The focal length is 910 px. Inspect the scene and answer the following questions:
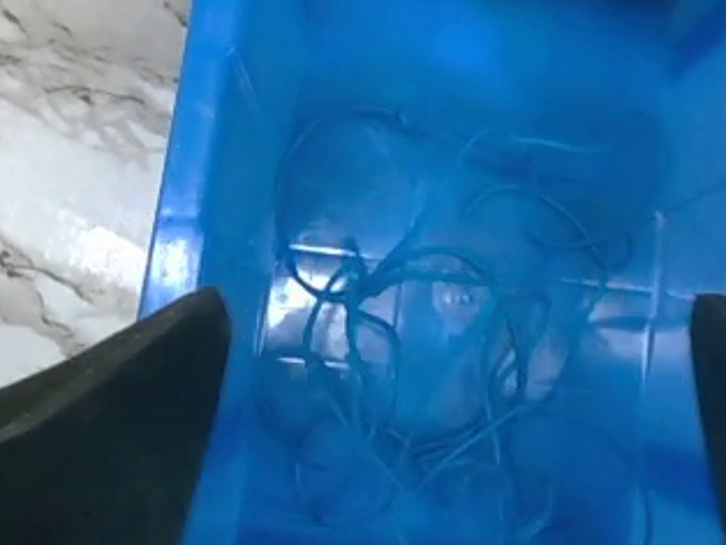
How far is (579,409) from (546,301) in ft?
0.120

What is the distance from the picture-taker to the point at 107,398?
10.9 cm

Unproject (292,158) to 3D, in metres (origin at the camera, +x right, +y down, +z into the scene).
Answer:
(-0.022, -0.037, 0.296)

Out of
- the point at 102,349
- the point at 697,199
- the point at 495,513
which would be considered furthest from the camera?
the point at 495,513

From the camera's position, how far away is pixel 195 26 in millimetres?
192

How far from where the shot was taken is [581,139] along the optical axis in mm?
298

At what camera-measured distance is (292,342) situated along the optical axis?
11.49 inches

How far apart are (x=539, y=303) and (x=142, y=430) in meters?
0.193

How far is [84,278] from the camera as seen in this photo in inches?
11.68

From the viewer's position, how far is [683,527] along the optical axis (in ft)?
0.803

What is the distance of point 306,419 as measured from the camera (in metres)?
0.290

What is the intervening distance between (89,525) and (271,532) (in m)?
0.189

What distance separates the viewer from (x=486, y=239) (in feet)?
0.968

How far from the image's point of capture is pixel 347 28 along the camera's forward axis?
0.300 meters

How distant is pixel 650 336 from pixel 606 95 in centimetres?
8.3

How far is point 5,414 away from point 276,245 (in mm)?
197

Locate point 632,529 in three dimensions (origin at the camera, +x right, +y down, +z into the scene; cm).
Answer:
(8.6, 8.2, 28.4)

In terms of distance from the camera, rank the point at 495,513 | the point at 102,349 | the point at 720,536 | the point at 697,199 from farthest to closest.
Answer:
the point at 495,513 > the point at 697,199 > the point at 720,536 > the point at 102,349

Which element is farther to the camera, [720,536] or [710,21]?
[710,21]

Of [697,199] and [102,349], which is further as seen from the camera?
[697,199]

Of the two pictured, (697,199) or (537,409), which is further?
(537,409)

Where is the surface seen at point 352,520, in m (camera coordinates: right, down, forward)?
(-0.002, 0.076, 0.288)

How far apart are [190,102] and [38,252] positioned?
0.421 feet
